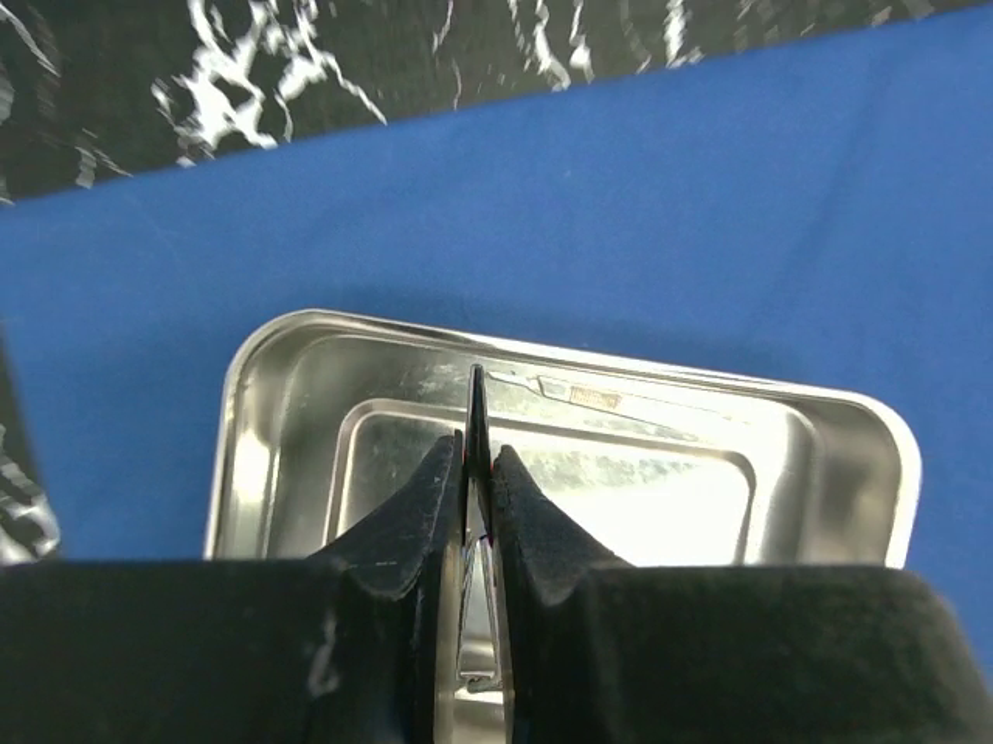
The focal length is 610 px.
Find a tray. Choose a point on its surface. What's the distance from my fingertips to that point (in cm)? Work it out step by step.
Where the fingertips would meet: at (477, 453), depth ≈ 14.9 cm
Tray: at (685, 465), depth ≈ 25.2 cm
Forward = object depth − fingertip depth = 25.2 − 14.9 = 10.3 cm
Right of the fingertips ≈ 8.5 cm
Down from the fingertips ≈ 1.8 cm
Distance = √(forward² + right² + down²) = √(10.3² + 8.5² + 1.8²) = 13.5 cm
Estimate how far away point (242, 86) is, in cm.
23.5
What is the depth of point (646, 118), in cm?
24.1
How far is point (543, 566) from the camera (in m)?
0.074
